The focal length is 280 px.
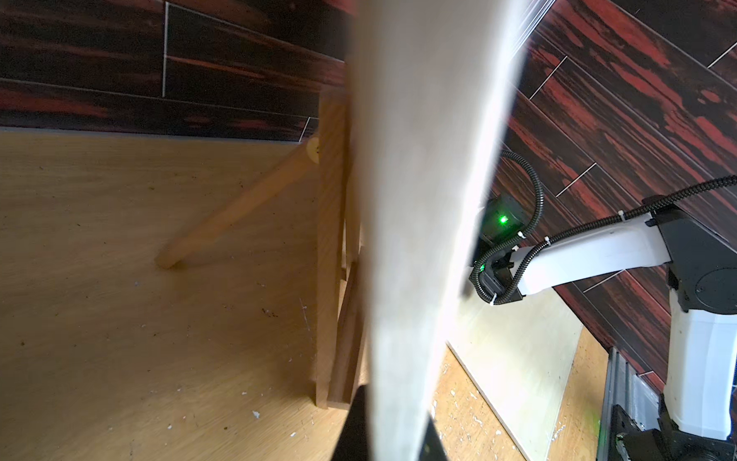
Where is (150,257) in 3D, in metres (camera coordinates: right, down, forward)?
(-0.224, 0.026, 0.299)

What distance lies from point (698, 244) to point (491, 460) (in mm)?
339

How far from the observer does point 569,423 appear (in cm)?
44.6

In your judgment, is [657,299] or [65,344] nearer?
[65,344]

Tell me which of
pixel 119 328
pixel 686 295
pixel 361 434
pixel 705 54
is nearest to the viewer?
pixel 361 434

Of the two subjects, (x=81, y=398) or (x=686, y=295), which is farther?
(x=686, y=295)

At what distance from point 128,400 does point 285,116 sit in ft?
1.358

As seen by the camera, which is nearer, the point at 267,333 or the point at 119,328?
the point at 119,328

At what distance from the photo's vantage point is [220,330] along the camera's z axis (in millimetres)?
287

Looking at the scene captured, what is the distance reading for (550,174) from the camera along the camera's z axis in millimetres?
706

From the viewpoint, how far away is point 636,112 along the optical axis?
1.881 ft

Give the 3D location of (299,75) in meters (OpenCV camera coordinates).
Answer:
(-0.108, -0.231, 0.457)

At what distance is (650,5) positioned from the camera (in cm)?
53.1

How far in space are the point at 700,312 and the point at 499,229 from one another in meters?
0.243

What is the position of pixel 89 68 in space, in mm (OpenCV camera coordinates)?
(-290, -158, 310)

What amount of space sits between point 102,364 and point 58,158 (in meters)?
0.223

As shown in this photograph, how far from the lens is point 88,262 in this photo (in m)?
0.271

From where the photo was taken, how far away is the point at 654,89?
54.8 centimetres

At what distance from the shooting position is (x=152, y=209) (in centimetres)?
33.1

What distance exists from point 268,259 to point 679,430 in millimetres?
624

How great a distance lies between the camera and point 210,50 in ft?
1.188

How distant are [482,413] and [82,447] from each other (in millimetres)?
412

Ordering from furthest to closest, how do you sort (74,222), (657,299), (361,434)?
(657,299) > (74,222) > (361,434)
